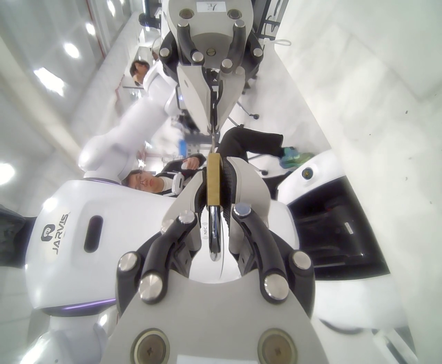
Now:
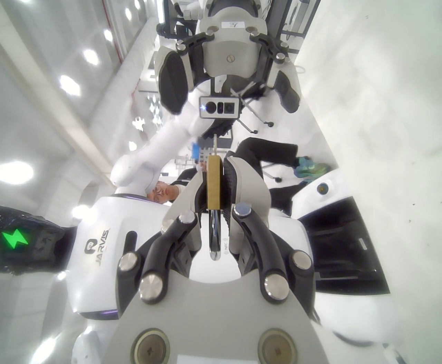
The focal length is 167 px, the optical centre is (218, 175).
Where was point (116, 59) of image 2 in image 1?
[99, 53]
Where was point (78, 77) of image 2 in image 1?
[59, 71]
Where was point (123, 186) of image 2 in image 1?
[91, 170]
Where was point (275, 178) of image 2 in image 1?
[262, 171]
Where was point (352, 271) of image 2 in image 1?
[338, 257]
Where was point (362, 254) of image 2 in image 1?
[348, 239]
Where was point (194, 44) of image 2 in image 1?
moved
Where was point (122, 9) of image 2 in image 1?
[105, 2]
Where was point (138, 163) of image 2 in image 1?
[107, 145]
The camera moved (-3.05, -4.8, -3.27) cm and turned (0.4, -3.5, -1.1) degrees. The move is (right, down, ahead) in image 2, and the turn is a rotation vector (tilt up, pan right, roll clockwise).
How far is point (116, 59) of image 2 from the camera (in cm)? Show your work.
Same point in image 1: (99, 53)
Lens distortion: too large to triangulate
Estimated depth ≈ 423.7 cm
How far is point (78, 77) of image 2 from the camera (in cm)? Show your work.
Same point in image 1: (59, 71)
Lens distortion: too large to triangulate
Estimated depth ≈ 340.3 cm
